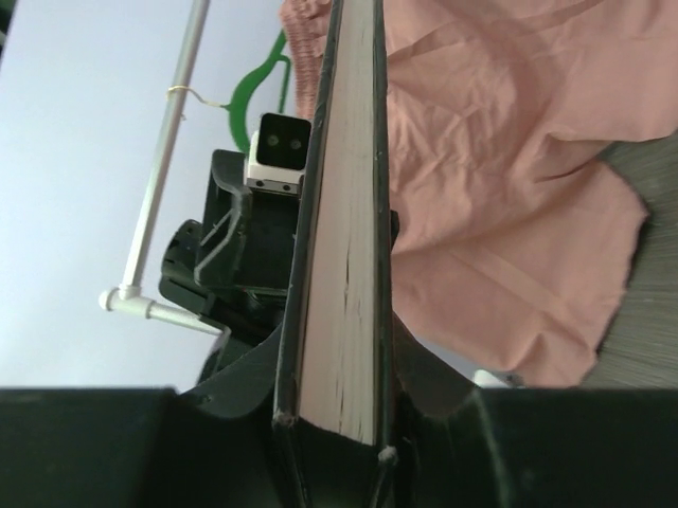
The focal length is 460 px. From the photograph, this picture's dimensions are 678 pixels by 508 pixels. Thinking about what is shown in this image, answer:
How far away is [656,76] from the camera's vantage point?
17.52 inches

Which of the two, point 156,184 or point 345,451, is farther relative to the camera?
point 156,184

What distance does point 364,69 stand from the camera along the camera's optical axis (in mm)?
127

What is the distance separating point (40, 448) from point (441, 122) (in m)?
0.557

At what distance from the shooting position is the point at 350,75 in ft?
0.411

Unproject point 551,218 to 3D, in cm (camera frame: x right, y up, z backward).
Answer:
(26.4, 4.4, -56.1)

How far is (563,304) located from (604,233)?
10.0 centimetres

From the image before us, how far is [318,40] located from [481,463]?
57.1cm

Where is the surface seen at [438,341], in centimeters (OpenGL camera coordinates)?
(13.0, -11.4, -59.5)

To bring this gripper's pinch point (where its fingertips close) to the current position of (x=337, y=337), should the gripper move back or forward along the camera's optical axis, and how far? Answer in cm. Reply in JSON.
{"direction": "back", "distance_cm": 6.6}

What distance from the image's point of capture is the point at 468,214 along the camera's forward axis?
56.8cm

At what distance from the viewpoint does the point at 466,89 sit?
0.538m

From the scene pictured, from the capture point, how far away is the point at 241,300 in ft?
1.264

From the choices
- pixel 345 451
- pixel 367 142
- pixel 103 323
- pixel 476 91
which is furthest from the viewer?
pixel 103 323

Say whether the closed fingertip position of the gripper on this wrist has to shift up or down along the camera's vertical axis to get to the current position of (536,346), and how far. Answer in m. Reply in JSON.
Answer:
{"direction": "down", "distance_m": 0.091}

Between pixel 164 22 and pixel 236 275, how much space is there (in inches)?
26.94

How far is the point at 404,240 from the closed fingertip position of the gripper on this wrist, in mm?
464

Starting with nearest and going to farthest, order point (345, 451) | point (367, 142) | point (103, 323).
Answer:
point (345, 451) < point (367, 142) < point (103, 323)

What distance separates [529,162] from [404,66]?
0.189m

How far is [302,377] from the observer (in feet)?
0.257

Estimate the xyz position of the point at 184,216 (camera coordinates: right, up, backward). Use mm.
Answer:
(-248, 61, -746)

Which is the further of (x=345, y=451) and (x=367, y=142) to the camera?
(x=367, y=142)

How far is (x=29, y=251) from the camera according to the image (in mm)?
763

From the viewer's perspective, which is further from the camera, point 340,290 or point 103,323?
point 103,323

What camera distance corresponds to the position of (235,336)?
0.380m

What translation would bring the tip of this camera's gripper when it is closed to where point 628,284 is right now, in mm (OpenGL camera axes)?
(286, -10, -293)

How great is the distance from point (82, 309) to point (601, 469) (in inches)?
33.77
